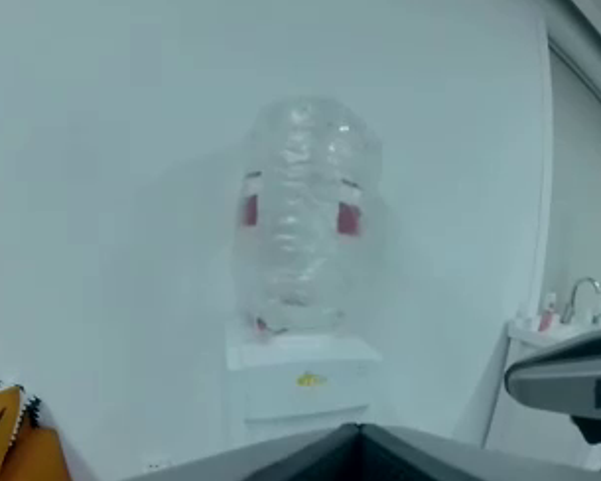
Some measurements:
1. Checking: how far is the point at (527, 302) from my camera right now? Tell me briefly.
That's 41.7 inches.
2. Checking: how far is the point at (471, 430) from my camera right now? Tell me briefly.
That's 39.0 inches.
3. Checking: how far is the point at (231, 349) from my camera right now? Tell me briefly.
That's 20.5 inches.
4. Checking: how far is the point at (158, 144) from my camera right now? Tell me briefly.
That's 27.3 inches.
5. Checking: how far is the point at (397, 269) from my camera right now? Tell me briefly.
That's 34.2 inches.
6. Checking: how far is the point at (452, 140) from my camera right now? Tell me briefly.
That's 36.4 inches.
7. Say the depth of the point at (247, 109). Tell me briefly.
Depth: 29.5 inches.
